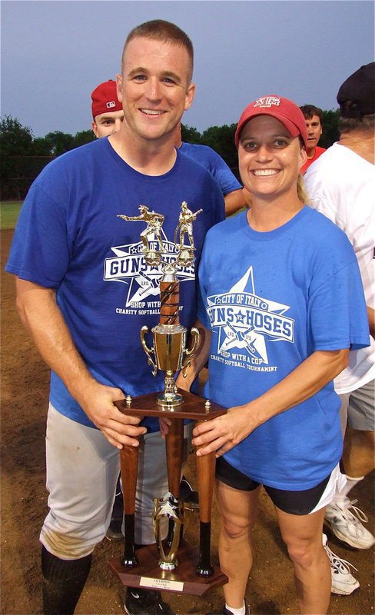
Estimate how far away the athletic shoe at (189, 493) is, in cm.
350.6
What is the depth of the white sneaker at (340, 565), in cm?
273.2
